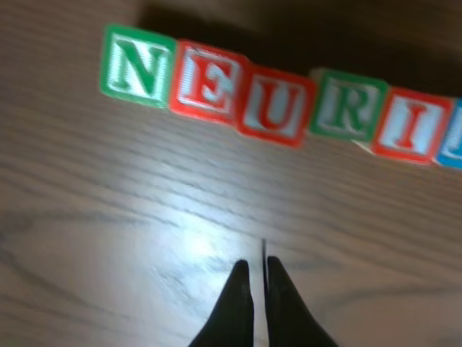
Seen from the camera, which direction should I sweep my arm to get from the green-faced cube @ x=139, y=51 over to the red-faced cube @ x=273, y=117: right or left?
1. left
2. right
2
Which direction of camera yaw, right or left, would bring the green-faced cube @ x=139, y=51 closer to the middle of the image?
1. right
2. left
2
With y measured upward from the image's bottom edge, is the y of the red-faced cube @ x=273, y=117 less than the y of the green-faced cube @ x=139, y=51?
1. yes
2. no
1
